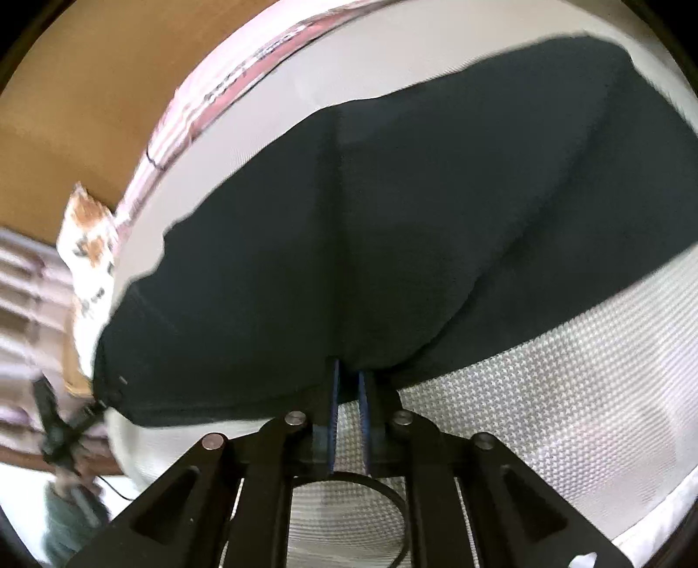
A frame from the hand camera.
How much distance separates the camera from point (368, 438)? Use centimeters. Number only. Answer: 7.7
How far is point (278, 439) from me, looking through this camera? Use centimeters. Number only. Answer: 7.0
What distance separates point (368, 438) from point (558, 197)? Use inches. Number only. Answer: 5.2
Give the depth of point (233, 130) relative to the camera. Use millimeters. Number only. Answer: 303
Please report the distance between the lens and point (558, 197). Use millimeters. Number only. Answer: 92
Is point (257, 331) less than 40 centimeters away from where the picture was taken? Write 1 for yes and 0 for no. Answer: 1
